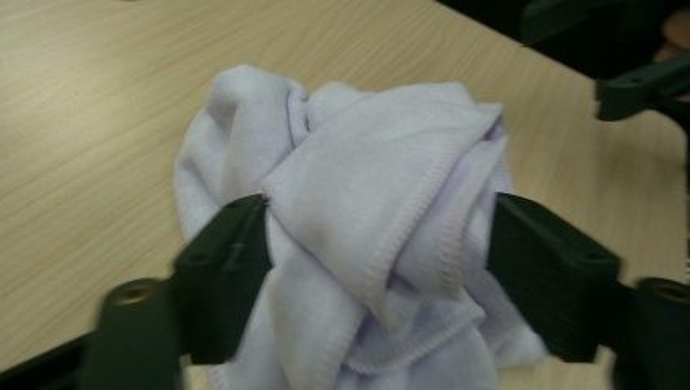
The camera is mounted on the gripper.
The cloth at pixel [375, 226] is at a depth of 96 mm.
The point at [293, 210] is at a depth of 135 mm.
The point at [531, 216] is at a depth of 81 mm.
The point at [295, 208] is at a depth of 135 mm.
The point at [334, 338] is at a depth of 101 mm.
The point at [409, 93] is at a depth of 170 mm.
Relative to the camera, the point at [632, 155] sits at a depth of 322 mm.
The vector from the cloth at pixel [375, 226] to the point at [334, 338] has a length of 35 mm.
